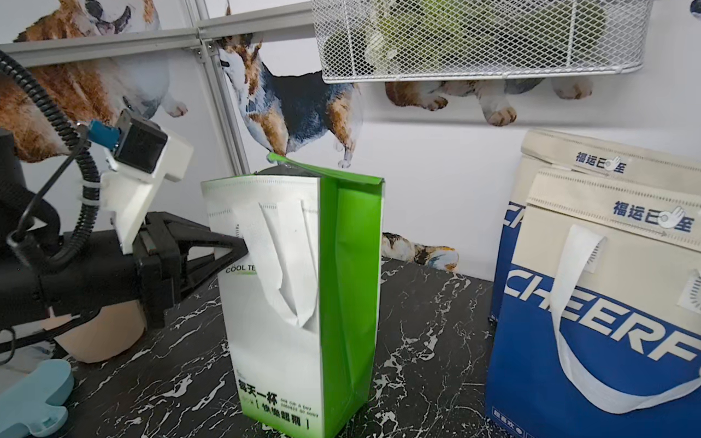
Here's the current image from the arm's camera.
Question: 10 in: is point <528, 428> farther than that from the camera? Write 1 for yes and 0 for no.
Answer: 1

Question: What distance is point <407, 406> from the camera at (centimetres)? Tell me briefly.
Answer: Point <407, 406> sits 43.1 cm from the camera.

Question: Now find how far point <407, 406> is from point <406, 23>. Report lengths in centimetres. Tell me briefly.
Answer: In the real scene, point <406, 23> and point <407, 406> are separated by 43.5 cm, point to point.

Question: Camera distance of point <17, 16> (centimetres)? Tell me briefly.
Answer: Looking through the camera, point <17, 16> is about 61.1 cm away.

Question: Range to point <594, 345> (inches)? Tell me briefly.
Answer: Looking through the camera, point <594, 345> is about 11.4 in away.

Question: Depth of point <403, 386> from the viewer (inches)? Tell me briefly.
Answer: Relative to the camera, point <403, 386> sits at a depth of 18.0 in.

